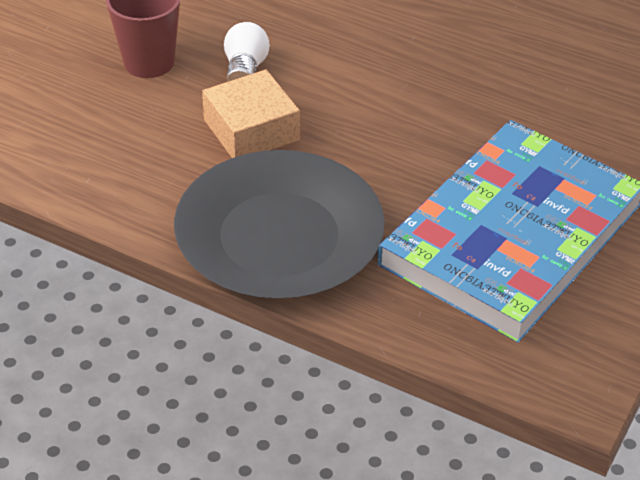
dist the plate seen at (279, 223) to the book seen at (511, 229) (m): 0.20
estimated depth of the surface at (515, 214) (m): 1.21
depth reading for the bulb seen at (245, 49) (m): 1.35
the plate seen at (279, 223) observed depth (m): 1.23
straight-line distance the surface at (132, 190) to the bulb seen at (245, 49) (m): 0.19
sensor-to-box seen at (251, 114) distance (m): 1.28
